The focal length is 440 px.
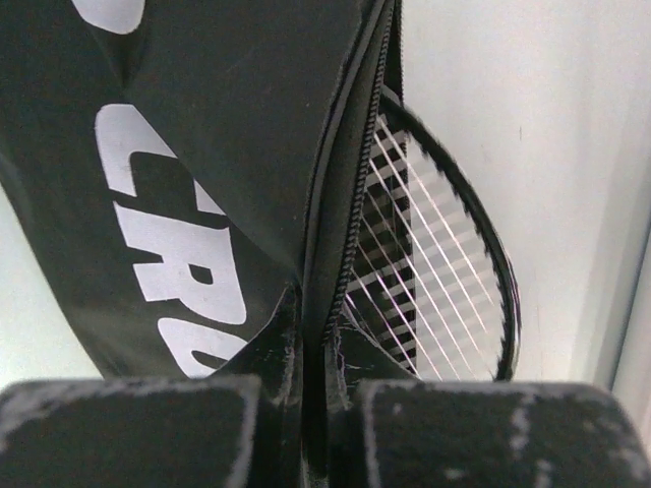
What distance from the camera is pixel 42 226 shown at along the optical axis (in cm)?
22.1

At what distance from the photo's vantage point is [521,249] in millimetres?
354

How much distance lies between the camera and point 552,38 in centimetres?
34.4

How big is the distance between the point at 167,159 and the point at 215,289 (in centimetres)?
7.6

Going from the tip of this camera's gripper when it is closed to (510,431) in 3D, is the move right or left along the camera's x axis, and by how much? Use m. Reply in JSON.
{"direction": "right", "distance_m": 0.016}

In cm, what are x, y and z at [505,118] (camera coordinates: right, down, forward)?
(13.7, -9.6, 33.3)

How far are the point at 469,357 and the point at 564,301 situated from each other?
0.110m

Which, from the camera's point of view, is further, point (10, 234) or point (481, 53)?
point (481, 53)

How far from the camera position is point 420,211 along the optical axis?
31.2cm

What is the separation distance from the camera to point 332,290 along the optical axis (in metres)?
0.103

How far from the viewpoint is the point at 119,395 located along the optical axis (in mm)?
34

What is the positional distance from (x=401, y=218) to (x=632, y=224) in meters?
0.256

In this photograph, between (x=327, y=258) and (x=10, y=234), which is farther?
(x=10, y=234)

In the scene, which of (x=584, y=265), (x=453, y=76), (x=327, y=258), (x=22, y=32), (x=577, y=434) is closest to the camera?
(x=577, y=434)

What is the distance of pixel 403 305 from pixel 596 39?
0.280m

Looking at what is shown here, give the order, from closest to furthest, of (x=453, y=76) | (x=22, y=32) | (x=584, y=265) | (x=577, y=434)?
(x=577, y=434) → (x=22, y=32) → (x=453, y=76) → (x=584, y=265)

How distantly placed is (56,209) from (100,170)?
0.097 feet

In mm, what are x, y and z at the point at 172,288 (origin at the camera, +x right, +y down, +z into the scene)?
(-86, 25, 244)

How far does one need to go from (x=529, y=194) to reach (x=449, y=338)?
13.3 centimetres

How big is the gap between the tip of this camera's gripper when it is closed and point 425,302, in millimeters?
190

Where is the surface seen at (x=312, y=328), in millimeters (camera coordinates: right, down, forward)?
(-3, 20, 103)

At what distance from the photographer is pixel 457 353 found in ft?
1.113

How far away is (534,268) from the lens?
363mm

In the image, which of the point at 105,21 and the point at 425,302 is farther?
the point at 425,302

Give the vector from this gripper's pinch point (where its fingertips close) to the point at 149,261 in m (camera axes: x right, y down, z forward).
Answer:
(-0.095, -0.008, 0.091)

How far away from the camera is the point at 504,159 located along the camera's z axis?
1.107ft

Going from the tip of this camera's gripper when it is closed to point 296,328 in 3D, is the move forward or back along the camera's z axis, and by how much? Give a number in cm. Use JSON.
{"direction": "back", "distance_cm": 4.4}
